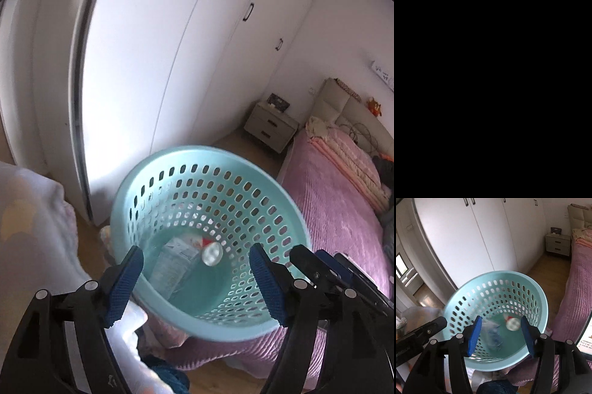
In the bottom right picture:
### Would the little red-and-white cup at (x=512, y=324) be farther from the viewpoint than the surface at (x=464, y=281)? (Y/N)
N

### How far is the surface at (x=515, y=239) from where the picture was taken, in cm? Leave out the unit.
87.3

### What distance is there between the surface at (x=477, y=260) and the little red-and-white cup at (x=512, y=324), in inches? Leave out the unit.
20.6

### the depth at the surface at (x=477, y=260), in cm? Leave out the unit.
65.2

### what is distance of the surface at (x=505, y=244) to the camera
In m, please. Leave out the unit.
0.795

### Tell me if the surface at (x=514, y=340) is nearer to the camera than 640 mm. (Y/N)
Y

